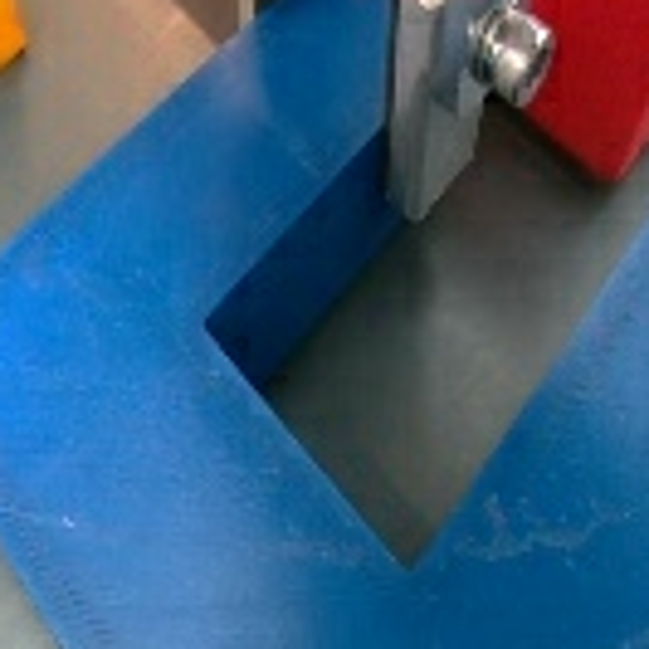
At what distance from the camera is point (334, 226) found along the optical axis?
0.471ft

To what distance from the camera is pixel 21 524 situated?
10.9cm

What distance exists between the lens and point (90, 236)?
131 mm

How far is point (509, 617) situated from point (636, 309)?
0.046 m

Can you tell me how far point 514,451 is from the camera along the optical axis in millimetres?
116

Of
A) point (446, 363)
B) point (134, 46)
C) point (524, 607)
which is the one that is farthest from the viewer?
point (134, 46)

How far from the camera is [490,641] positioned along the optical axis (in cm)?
10.4

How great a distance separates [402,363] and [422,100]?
39 millimetres

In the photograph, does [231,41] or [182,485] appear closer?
[182,485]

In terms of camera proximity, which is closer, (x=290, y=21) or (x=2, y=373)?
(x=2, y=373)

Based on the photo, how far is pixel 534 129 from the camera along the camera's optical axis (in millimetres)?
172

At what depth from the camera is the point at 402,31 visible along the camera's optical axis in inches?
4.79

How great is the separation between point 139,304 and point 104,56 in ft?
0.235

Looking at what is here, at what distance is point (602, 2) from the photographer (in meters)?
0.140

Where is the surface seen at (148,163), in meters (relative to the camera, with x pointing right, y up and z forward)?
(-0.032, 0.022, 0.137)

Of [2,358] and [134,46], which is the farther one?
[134,46]

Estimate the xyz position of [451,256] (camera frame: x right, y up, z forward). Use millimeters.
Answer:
(26, 11, 158)

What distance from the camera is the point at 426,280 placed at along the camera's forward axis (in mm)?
155

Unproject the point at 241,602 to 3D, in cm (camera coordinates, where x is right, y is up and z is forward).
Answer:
(-1.1, -2.8, 10.5)

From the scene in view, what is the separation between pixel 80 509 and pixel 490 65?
82 millimetres

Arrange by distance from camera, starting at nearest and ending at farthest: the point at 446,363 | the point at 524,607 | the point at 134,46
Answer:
the point at 524,607
the point at 446,363
the point at 134,46

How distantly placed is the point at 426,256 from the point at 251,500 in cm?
6.4

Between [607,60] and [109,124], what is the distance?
0.105 meters
